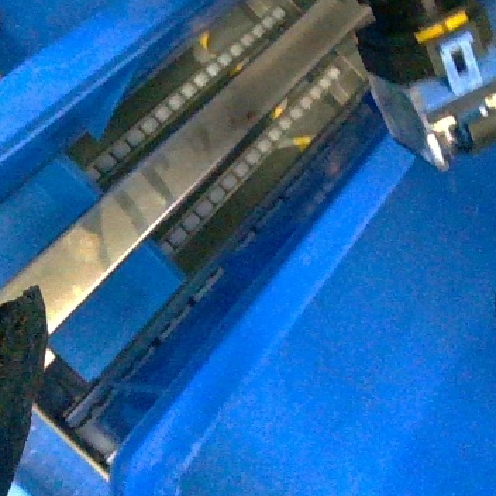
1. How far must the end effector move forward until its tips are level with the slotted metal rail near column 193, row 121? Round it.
28 centimetres
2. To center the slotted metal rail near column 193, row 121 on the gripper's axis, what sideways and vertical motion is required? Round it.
3 centimetres to the left, then 8 centimetres down
